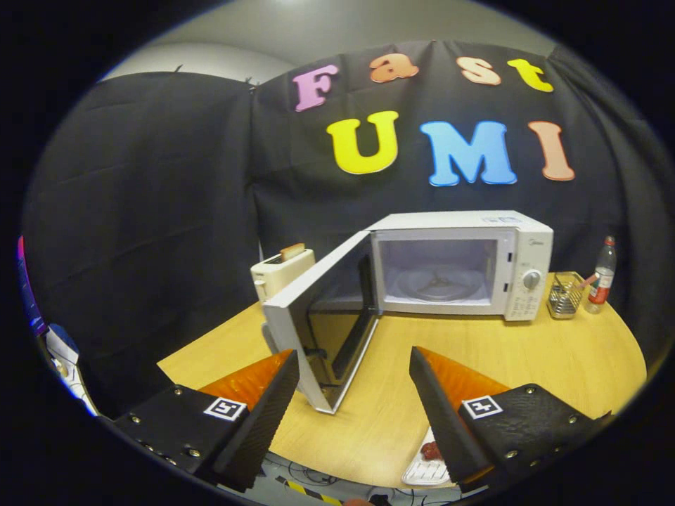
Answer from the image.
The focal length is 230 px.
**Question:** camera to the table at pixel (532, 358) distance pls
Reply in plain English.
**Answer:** From where the picture was taken, the table at pixel (532, 358) is about 25.7 cm away.

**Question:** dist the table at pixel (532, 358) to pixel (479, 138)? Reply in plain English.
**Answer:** The straight-line distance between the table at pixel (532, 358) and pixel (479, 138) is 82.3 cm.

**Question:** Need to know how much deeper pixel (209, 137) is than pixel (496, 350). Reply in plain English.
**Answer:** The difference in camera distance, pixel (209, 137) minus pixel (496, 350), is 50.1 cm.

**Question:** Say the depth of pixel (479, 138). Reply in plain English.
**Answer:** From where the picture was taken, pixel (479, 138) is about 62.9 cm away.

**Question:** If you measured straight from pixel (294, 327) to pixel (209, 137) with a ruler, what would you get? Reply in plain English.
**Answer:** The direct distance between pixel (294, 327) and pixel (209, 137) works out to 110.0 cm.

